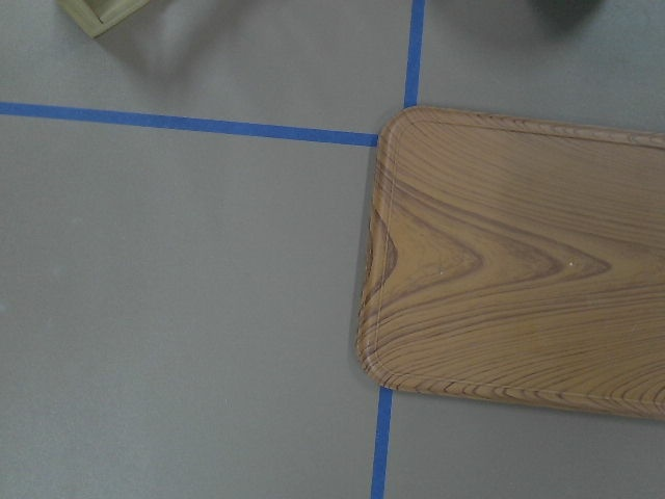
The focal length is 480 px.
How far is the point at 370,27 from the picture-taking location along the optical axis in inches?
15.03

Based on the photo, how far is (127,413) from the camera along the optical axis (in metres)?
0.369

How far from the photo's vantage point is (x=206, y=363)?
37.0 centimetres

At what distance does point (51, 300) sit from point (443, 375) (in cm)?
30.4

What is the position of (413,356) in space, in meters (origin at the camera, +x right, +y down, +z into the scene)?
(0.059, 0.077, 0.358)

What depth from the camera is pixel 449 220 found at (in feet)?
1.189

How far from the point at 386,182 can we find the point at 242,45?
6.21 inches

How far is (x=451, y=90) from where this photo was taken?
379 mm

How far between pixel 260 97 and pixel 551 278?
0.859 ft

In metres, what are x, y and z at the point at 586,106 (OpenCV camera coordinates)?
(0.199, -0.114, 0.378)

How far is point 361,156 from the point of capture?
1.238 ft

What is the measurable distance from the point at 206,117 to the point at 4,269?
0.196 metres

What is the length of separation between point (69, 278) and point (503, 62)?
0.378 meters

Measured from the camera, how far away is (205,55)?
0.381 meters

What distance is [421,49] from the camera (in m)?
0.381

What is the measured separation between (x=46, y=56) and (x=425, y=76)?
30.0 centimetres

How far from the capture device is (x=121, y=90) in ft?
1.246

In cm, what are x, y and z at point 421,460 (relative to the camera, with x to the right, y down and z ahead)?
(6.7, 15.8, 36.7)
